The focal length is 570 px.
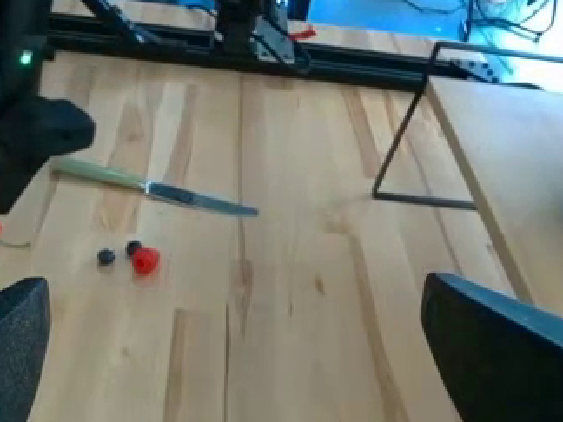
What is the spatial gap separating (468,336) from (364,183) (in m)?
0.543

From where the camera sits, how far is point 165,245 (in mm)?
512

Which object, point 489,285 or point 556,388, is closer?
point 556,388

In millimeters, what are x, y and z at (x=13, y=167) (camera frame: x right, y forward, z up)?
(-218, 434, 36)

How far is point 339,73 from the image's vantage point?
79.0 centimetres

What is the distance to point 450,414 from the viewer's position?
45.0 cm

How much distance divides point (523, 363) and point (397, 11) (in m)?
3.232

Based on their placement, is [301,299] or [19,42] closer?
[19,42]

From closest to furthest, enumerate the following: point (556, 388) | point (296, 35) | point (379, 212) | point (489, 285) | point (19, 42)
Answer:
point (556, 388) → point (19, 42) → point (489, 285) → point (379, 212) → point (296, 35)

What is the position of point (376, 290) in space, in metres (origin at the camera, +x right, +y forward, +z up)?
(0.083, 0.528, -0.072)

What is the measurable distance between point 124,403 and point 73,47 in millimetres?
515

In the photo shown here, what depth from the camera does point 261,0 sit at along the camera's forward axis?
0.711 meters

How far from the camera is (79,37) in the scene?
0.726 meters

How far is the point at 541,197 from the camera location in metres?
0.423

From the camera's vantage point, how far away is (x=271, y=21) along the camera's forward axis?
2.457ft

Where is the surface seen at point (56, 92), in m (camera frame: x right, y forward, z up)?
(-0.272, 0.653, 0.144)

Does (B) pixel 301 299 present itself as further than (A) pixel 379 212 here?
No

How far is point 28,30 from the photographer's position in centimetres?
41.3

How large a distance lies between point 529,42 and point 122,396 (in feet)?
10.429

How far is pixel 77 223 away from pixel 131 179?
0.251 ft

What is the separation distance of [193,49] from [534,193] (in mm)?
485

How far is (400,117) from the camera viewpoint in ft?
2.495

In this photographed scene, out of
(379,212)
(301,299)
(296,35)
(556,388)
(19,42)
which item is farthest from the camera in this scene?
(296,35)
